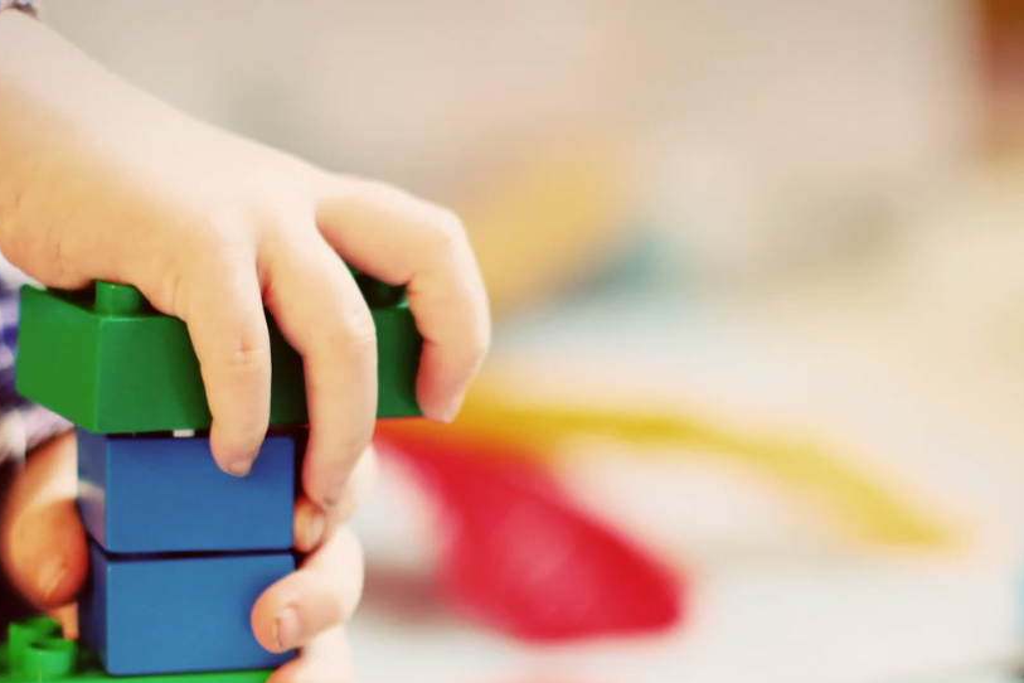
Input: How far is the green block with studs seen at (161, 364) from me, looking through this camera?
Output: The depth is 40.9 cm.
Input: Let me know the length of the green block with studs seen at (161, 364).
Output: I'd guess 6.6 cm.
